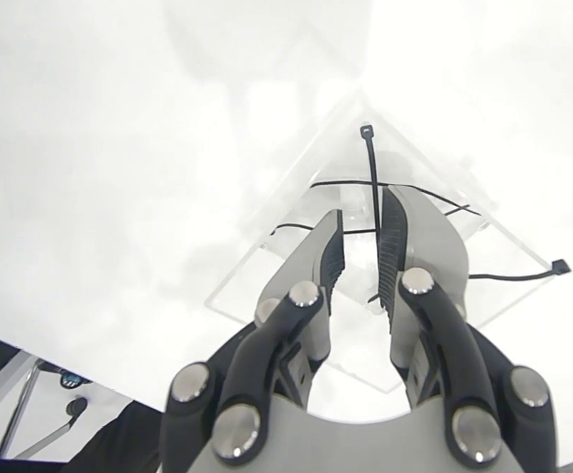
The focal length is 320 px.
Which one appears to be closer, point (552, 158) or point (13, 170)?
point (552, 158)

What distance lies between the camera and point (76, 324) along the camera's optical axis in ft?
0.72

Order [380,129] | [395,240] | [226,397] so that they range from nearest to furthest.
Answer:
[226,397] < [395,240] < [380,129]

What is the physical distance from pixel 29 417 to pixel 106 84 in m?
2.01

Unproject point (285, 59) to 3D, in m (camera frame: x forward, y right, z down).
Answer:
(0.114, 0.000, -0.066)

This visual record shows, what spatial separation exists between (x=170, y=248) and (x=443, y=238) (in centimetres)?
13.4

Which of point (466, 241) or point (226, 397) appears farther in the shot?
point (466, 241)

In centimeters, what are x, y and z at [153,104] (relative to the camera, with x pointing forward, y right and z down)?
(13.5, -5.0, -5.3)

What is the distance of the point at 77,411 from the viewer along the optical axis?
1.56 meters

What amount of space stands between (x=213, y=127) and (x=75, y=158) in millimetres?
61

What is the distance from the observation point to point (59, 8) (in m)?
0.12

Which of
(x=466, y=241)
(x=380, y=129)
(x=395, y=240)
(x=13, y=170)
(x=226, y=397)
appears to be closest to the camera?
(x=226, y=397)

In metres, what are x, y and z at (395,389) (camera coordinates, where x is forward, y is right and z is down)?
(0.222, 0.079, 0.108)

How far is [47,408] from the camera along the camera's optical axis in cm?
164.4

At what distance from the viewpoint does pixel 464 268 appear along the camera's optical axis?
86 millimetres

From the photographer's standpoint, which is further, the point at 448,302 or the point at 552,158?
the point at 552,158

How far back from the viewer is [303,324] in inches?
3.25

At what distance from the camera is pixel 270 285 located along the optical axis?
0.10 m

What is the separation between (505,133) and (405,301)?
0.09 meters

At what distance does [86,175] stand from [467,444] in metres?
0.17

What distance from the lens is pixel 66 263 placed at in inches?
7.59

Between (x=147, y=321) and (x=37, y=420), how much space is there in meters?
1.90

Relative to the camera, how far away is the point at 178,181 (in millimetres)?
153
